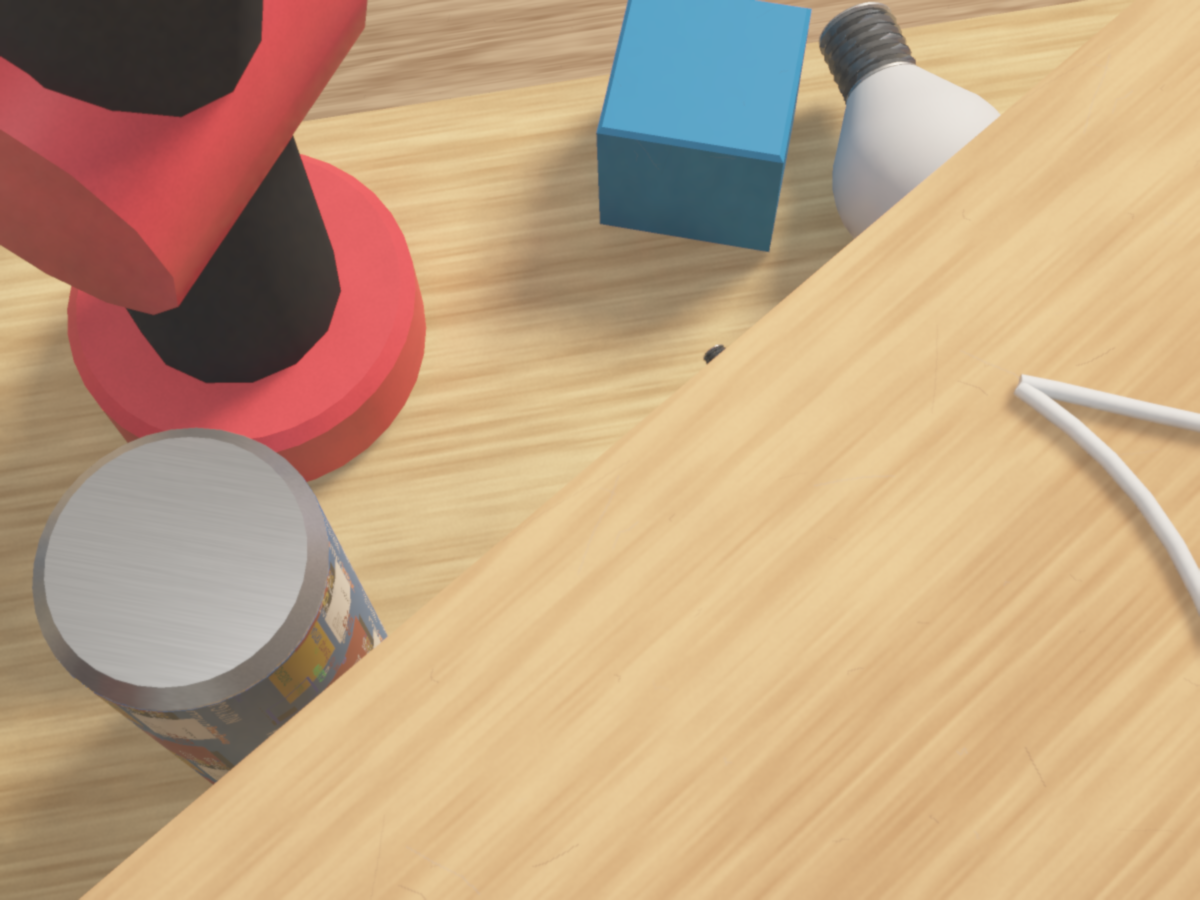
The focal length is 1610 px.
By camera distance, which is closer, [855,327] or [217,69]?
[855,327]

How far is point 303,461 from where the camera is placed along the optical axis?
473 millimetres

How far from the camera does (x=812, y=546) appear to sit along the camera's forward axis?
27.3 centimetres

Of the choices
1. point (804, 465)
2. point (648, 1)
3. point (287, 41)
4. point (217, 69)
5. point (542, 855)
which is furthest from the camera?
point (648, 1)

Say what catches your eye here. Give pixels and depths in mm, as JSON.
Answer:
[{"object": "block", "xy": [700, 118], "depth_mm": 473}]

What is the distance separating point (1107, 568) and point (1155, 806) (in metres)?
0.04

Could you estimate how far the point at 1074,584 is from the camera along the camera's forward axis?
27.0 cm

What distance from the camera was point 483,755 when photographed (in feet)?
0.85

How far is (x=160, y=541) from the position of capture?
1.165 ft

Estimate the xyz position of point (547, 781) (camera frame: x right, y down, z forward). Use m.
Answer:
(-0.008, 0.053, 0.259)

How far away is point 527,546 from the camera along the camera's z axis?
0.27 metres

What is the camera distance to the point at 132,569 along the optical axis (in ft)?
1.16

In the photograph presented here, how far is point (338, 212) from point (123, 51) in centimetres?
17.9

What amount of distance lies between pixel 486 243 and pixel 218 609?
206 mm

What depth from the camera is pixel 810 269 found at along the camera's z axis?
51.6cm

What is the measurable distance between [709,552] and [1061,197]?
0.10 meters

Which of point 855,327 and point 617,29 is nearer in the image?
point 855,327

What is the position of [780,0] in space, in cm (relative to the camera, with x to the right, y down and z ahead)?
(17.5, -43.7, 156.0)
